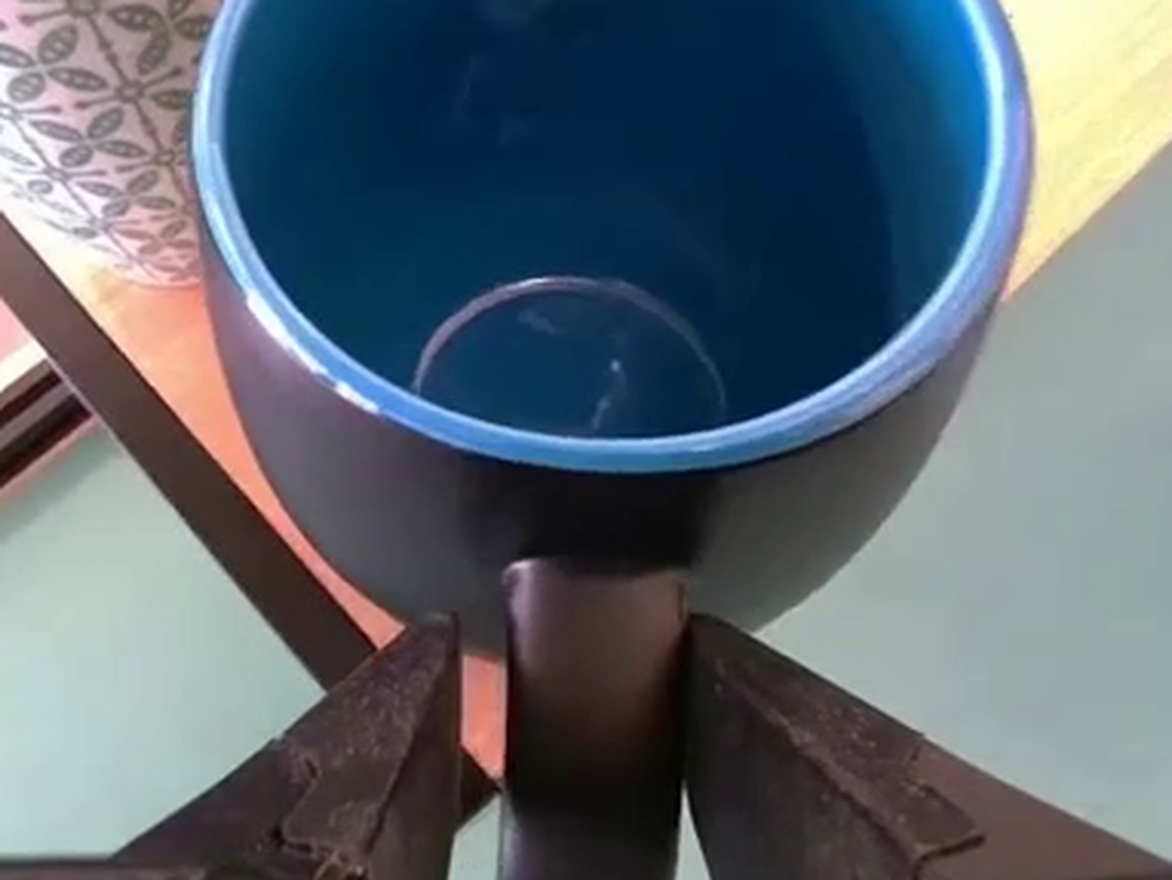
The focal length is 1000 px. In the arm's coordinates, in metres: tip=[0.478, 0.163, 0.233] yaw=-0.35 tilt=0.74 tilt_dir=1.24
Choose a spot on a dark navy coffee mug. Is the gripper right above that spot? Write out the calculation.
Dark navy coffee mug: pixel (609, 197)
Spot straight below the gripper: (570, 655)
Error right in the image ~ 0.009 m
Error up in the image ~ 0.071 m
Image right, in the arm's axes = (cos(yaw), sin(yaw)) = (cos(-0.35), sin(-0.35)) = (0.939, -0.343)
Image up, in the arm's axes = (-sin(yaw), cos(yaw)) = (0.343, 0.939)
Move = error right * image right + error up * image up = 0.009 * (0.939, -0.343) + 0.071 * (0.343, 0.939) = (0.033, 0.064) m
Goal = tip + move = (0.478, 0.163) + (0.033, 0.064) = (0.511, 0.227) m
Length of the move = sqrt(0.033**2 + 0.064**2) = 0.072 m
Lined up (within 0.02 m)? 0.072 >= 0.02, so no
